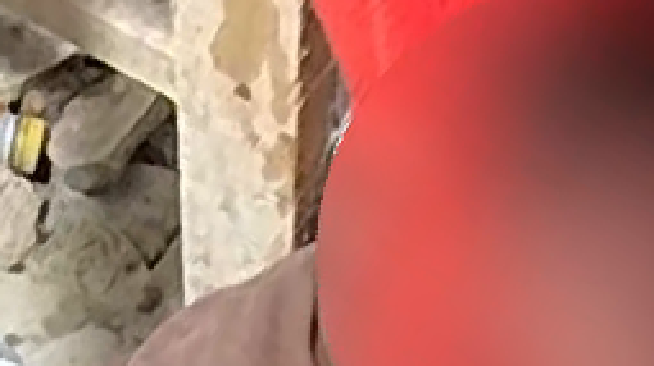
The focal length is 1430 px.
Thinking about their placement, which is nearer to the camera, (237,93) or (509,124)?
(509,124)

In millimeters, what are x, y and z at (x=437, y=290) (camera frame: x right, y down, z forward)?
(28, 27, 363)

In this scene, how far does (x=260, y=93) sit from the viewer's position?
577 millimetres

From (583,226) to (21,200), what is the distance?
717mm

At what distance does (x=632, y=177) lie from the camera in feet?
0.950

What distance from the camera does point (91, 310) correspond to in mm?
922

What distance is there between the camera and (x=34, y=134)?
3.282ft

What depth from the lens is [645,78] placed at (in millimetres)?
268

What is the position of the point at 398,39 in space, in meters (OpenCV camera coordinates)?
(0.016, -0.031, 0.315)

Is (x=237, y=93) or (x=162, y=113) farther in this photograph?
(x=162, y=113)

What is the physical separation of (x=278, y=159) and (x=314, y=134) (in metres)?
0.019

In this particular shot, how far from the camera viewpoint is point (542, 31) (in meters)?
0.277

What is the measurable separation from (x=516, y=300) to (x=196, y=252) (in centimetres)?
33.8

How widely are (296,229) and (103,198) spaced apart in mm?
380

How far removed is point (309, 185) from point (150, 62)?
0.106 meters

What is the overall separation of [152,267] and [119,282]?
2.6 cm

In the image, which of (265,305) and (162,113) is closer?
(265,305)

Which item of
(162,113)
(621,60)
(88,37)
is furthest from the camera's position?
(162,113)

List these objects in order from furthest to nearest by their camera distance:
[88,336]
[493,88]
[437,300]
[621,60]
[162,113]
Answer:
[162,113] → [88,336] → [437,300] → [493,88] → [621,60]

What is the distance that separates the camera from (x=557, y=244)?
0.319 meters

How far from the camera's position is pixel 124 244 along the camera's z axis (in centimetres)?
96.4

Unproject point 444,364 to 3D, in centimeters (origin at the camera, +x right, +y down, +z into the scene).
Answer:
(3.1, 4.8, 38.0)

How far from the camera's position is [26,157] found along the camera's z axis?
3.258 ft
